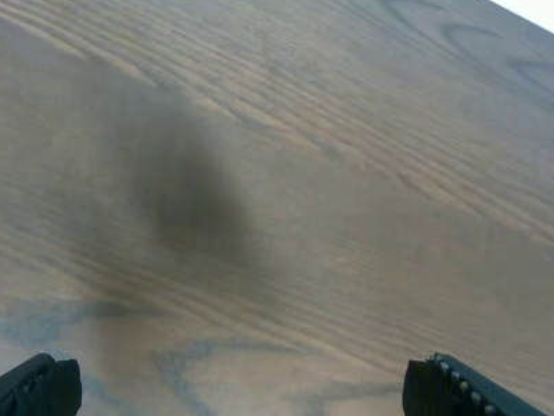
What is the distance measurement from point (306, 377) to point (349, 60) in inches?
12.78

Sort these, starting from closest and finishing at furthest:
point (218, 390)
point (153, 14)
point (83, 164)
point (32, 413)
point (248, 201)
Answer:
point (32, 413) < point (218, 390) < point (83, 164) < point (248, 201) < point (153, 14)

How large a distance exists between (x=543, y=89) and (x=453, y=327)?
0.375 meters

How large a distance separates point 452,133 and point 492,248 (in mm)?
130

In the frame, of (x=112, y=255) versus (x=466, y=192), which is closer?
(x=112, y=255)

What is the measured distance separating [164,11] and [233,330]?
0.296 meters

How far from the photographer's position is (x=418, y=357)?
1.247ft

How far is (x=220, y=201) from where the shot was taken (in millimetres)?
364

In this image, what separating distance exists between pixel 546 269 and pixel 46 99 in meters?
0.500

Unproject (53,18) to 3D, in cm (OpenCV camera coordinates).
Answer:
(-18.9, -15.9, 36.9)

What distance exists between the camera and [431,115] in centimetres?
50.1

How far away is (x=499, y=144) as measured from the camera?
527 millimetres

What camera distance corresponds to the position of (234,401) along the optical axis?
1.014ft

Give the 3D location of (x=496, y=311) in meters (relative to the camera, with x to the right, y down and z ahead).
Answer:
(0.204, 0.097, 0.431)

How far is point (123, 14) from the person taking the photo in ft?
1.307

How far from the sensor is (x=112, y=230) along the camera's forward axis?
0.321 m

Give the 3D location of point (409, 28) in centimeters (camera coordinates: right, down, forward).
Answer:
(15.4, -21.0, 54.5)

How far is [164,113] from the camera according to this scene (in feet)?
1.230

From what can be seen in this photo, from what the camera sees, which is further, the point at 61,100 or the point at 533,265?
the point at 533,265

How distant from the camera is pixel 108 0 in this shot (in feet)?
1.305

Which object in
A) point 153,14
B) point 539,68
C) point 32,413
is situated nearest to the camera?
point 32,413

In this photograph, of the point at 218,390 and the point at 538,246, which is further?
the point at 538,246

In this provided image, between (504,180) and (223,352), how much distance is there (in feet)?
1.203
